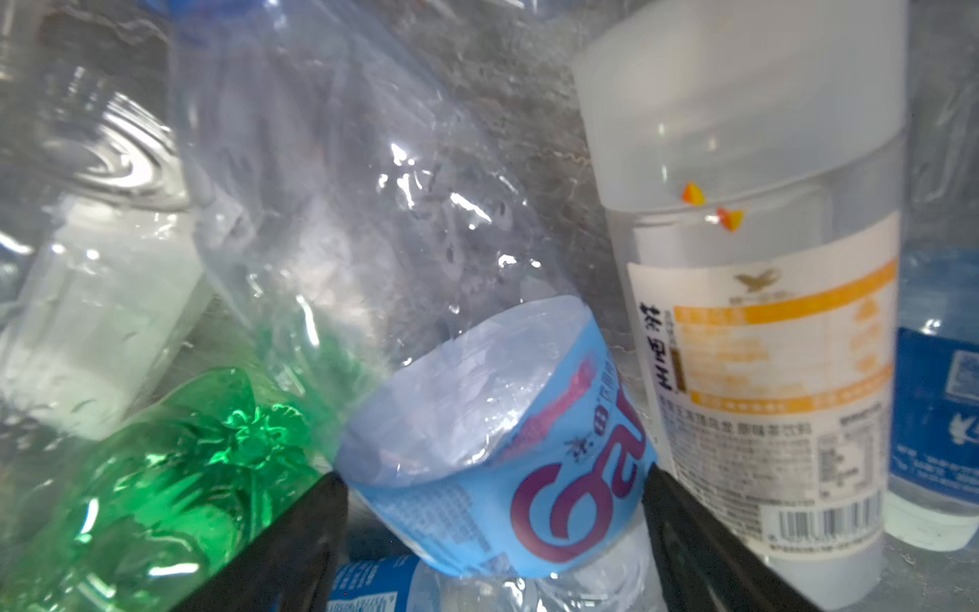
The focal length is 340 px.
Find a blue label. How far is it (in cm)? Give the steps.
Pixel: (528, 513)
Endpoints: (423, 557), (633, 409)
Apparent size = sqrt((633 - 423)^2 + (557 - 409)^2) = 257 px
Physical size ≈ 6.7 cm
Depth = focal length * physical size / apparent size = 340 * 6.7 / 257 = 8.9 cm
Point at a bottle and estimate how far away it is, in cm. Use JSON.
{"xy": [742, 103], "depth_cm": 6.1}
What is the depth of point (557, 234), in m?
0.118
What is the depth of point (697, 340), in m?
0.078
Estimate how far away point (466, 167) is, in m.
0.110
